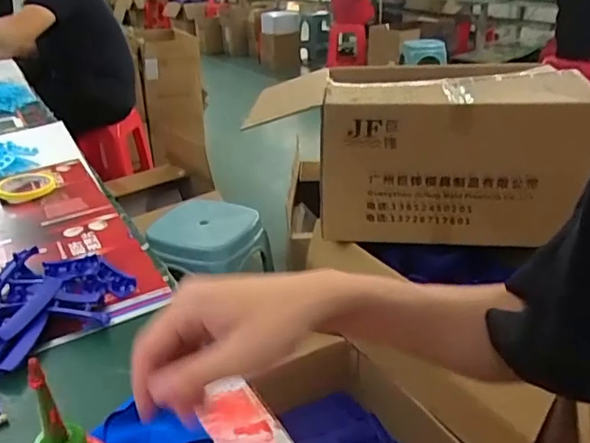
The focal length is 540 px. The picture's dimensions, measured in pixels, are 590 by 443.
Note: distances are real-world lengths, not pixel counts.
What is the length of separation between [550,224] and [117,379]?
1.010 meters

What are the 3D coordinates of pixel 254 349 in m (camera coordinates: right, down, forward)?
(-0.024, 0.076, 0.320)

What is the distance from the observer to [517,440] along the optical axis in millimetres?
898

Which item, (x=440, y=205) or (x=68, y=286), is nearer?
(x=68, y=286)

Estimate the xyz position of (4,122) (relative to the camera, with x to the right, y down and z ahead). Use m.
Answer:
(-0.748, -0.256, 1.352)

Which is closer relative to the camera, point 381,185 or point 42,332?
point 42,332

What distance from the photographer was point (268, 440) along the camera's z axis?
1.463ft

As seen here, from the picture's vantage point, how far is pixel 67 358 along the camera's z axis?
1.821ft

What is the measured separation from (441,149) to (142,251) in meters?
0.699

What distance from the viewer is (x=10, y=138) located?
117.3 cm

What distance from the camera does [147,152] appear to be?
2.664 m

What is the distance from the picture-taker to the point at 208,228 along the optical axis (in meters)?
1.469

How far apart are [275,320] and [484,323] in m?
0.175

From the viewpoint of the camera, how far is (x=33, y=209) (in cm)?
86.8

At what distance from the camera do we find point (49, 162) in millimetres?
1064

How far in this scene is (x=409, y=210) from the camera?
1.219m

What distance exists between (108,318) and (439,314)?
14.67 inches

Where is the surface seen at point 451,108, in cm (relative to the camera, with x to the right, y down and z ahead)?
(32.3, -23.3, 113.5)

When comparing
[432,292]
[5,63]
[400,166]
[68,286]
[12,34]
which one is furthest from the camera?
[5,63]

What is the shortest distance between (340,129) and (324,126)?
0.035 m

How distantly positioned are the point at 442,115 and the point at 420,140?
0.066 meters

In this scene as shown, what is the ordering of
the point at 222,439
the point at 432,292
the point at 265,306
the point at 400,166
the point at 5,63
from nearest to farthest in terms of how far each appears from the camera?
the point at 265,306, the point at 432,292, the point at 222,439, the point at 400,166, the point at 5,63

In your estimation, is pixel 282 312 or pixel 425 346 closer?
pixel 282 312
